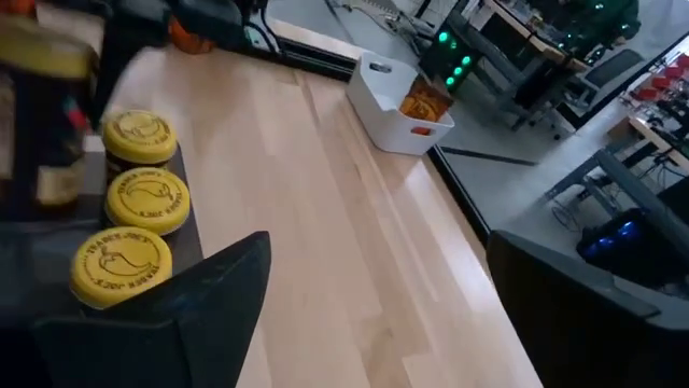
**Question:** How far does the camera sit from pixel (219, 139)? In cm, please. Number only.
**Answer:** 45.6

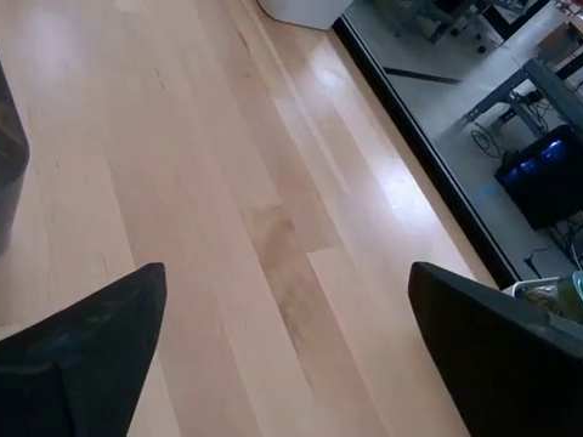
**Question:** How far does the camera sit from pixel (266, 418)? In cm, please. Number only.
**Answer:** 24.5

